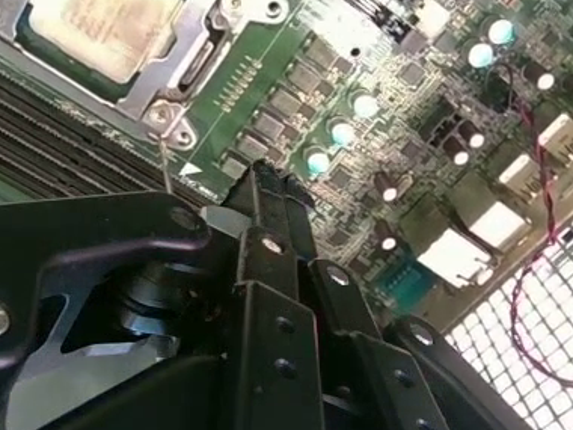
<question>Point (477, 358) — depth? Answer in cm. A rough figure will do.</question>
<answer>Relative to the camera, point (477, 358) sits at a depth of 21cm.</answer>
<question>Which one is deeper in the image, the cpu cover near (207, 33) or point (454, 313)?</question>
<answer>Depth comparison of point (454, 313) and the cpu cover near (207, 33): the farther is point (454, 313).</answer>
<question>Tell me which of point (453, 24) and point (118, 307) is more distant from the lens.</question>
<answer>Measured from the camera, the farther of point (453, 24) and point (118, 307) is point (453, 24).</answer>
<question>what depth is point (177, 44) at
Answer in cm. A rough figure will do.</question>
<answer>The z-distance from the camera to point (177, 44) is 20cm.</answer>
<question>Range to point (549, 329)? Answer in cm. A rough figure will do.</question>
<answer>The depth at point (549, 329) is 19cm.</answer>
<question>What distance is point (441, 231) from the camera at? Answer in cm. A rough figure will do.</question>
<answer>The photo places point (441, 231) at a depth of 22cm.</answer>
<question>Calculate the distance from point (441, 231) to the cpu cover near (207, 33). Answer in cm. A rough figure will do.</question>
<answer>distance from point (441, 231) to the cpu cover near (207, 33) is roughly 11cm</answer>
